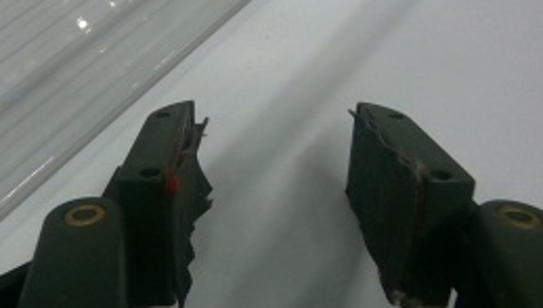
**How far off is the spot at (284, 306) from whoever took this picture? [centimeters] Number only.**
10.1

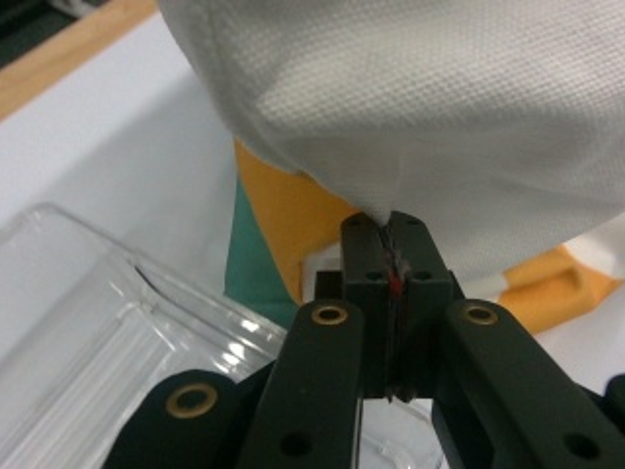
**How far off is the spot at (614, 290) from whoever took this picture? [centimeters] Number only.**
19.2

